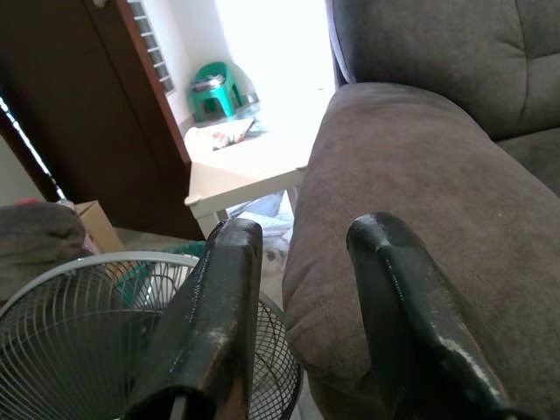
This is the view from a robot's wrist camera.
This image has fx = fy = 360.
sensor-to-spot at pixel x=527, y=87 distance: 0.601 m
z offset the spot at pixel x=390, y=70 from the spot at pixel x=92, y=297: 0.298 m
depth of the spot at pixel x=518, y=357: 0.200 m
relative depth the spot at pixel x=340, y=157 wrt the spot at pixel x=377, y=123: -0.062 m
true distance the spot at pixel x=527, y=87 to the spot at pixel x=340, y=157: 0.440 m
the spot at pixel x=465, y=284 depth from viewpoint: 0.213 m
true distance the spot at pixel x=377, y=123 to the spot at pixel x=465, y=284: 0.287 m
